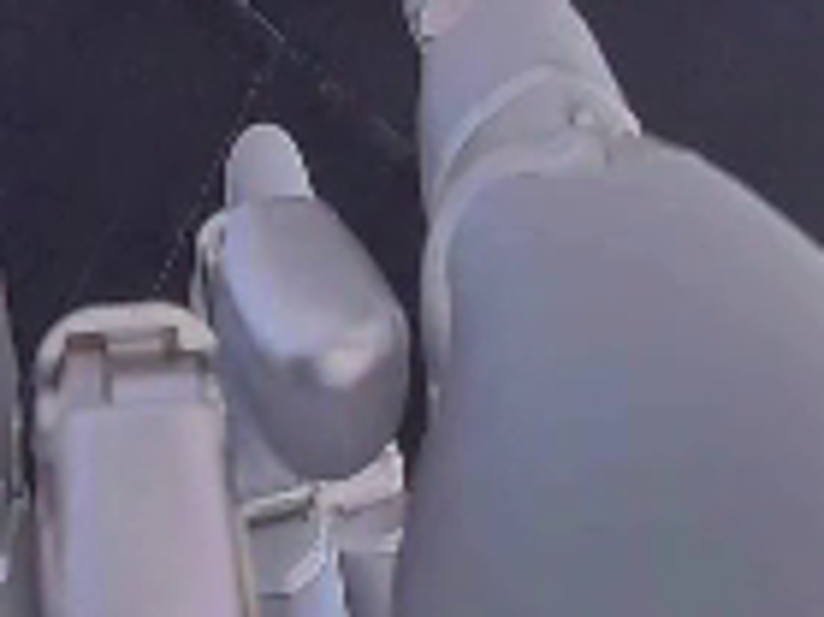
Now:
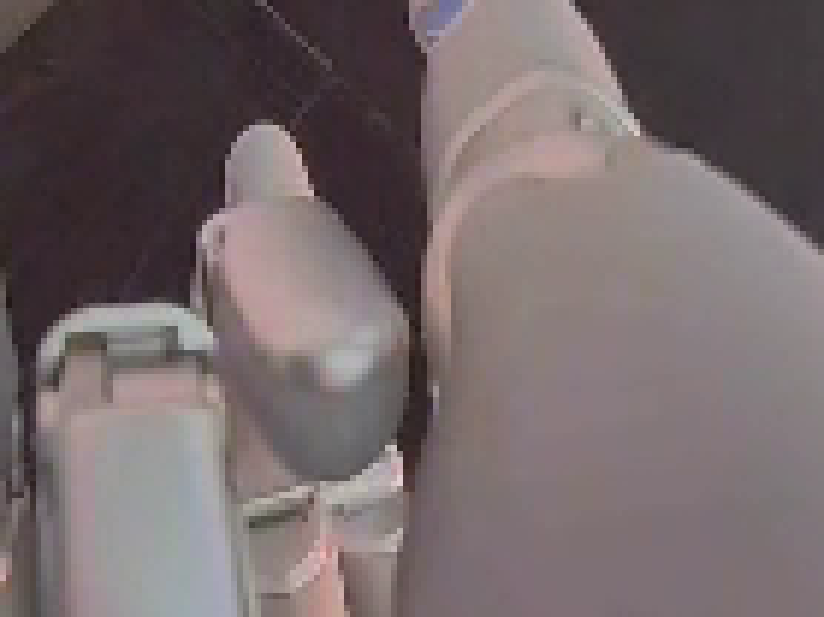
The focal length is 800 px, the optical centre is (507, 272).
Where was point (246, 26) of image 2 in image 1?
[198, 3]
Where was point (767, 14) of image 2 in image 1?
out of view
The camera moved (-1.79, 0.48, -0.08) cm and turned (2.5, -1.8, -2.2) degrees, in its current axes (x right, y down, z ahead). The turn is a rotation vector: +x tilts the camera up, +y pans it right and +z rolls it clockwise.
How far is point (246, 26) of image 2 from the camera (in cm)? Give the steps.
In image 1: (198, 3)
Lens distortion: too large to triangulate
Estimated depth ≈ 93.3 cm
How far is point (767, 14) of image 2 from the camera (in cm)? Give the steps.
In image 1: out of view, so can't triangulate
Estimated depth ≈ 107.2 cm
